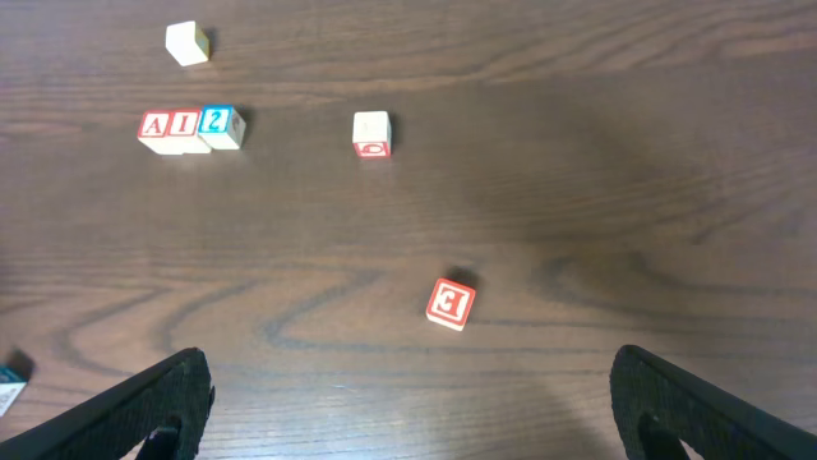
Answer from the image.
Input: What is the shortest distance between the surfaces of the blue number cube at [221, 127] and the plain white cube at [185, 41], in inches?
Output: Approximately 3.5 inches
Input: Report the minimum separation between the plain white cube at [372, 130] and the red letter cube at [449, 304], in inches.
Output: Approximately 5.1 inches
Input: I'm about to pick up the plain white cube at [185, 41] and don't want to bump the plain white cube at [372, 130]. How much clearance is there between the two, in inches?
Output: Approximately 7.8 inches
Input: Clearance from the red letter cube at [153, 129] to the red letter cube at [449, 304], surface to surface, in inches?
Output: Approximately 11.2 inches
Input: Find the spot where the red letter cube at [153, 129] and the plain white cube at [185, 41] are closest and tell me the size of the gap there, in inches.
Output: Approximately 3.1 inches
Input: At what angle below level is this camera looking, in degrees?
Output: Approximately 71°
